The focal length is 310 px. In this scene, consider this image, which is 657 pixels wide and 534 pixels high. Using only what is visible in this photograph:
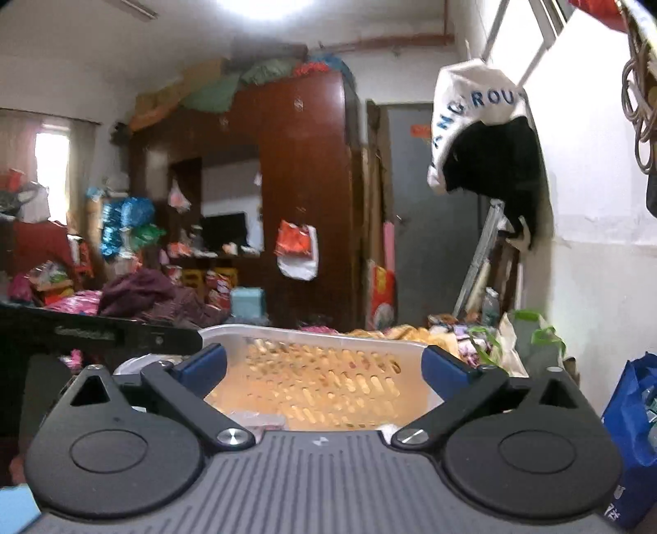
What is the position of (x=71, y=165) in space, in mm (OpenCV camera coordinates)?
(-3042, -1291, 2555)

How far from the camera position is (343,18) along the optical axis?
7.533ft

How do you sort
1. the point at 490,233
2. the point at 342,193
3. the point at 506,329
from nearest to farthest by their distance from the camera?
the point at 506,329 < the point at 490,233 < the point at 342,193

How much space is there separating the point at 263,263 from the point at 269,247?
158mm

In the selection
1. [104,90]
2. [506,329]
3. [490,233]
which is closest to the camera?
[506,329]

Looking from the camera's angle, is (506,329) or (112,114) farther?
(112,114)

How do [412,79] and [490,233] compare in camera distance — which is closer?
[490,233]

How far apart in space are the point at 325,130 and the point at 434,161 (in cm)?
147.4

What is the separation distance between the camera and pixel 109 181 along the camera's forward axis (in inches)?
113.40

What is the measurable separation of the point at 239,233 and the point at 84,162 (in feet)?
7.694

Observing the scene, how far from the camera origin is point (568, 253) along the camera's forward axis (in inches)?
31.22

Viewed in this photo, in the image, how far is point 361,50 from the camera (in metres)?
2.508

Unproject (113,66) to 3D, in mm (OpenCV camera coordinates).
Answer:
(-2605, -2557, 2434)

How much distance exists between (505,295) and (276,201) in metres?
1.929

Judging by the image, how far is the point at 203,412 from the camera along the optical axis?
64mm

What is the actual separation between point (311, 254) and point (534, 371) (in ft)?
6.627

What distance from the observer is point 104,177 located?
9.873 feet

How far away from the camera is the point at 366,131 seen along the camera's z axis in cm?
271.4

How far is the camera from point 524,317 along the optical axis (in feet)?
2.327

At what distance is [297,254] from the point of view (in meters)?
2.479

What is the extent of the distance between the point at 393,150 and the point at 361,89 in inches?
32.90

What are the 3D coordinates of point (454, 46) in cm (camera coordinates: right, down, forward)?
(129.3, -226.6, 222.7)

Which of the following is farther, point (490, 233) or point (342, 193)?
point (342, 193)
